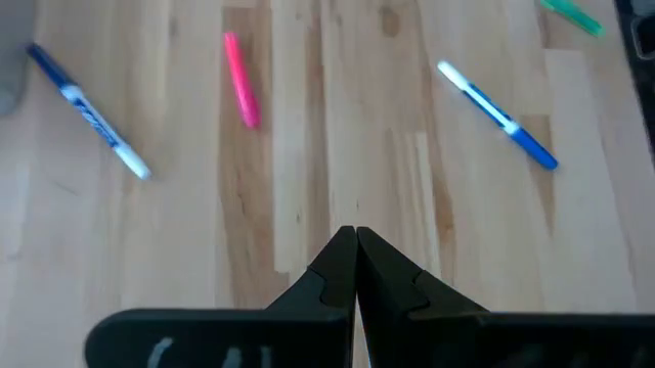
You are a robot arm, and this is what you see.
The depth at the spot at pixel 489,105 is 294 millimetres.
The depth at the spot at pixel 122,307 is 231 millimetres.
The depth at the spot at pixel 467,246 is 274 millimetres.
The depth at the spot at pixel 555,14 is 337 millimetres.
The depth at the spot at pixel 325,162 is 273 millimetres.
The depth at the spot at pixel 569,292 is 277 millimetres.
The spot at pixel 489,67 lies at roughly 313 millimetres from the camera.
The spot at pixel 467,246 lies at a distance from the spot at pixel 555,14 of about 263 millimetres.
